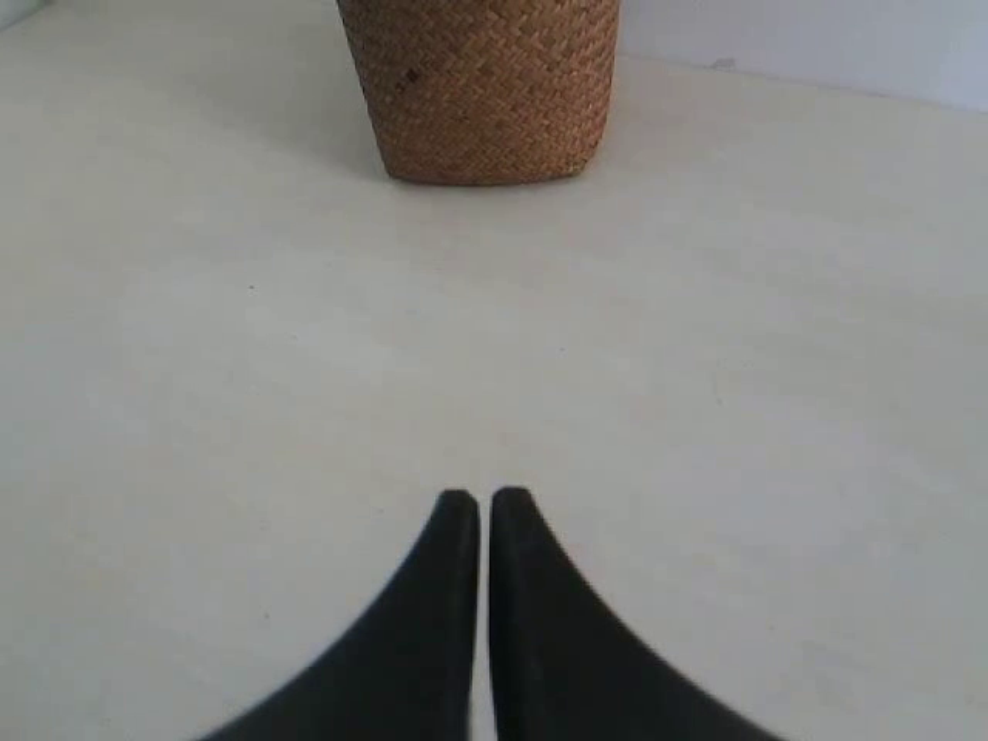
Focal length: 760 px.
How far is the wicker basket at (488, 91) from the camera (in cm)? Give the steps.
Physical size ≈ 18.1 cm
Opposite edges: (365, 92), (609, 92)
Apparent size = 609 - 365 = 244 px
Depth = focal length · physical size / apparent size = 760 · 18.1 / 244 = 56.4 cm
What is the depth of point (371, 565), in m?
0.397
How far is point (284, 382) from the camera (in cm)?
48.7
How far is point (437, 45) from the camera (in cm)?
50.1
